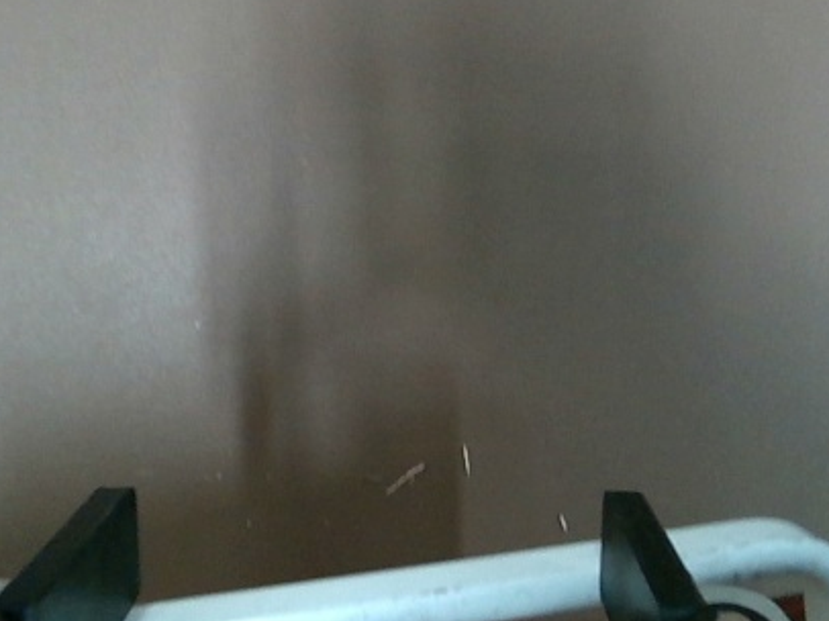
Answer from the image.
The up/down offset of the white bar handle at (435, 593) from the tool axis, in the gripper's own frame, is 0.011 metres down.
The horizontal offset in the image from the tool tip to the white bar handle at (435, 593) is 0.013 metres right.
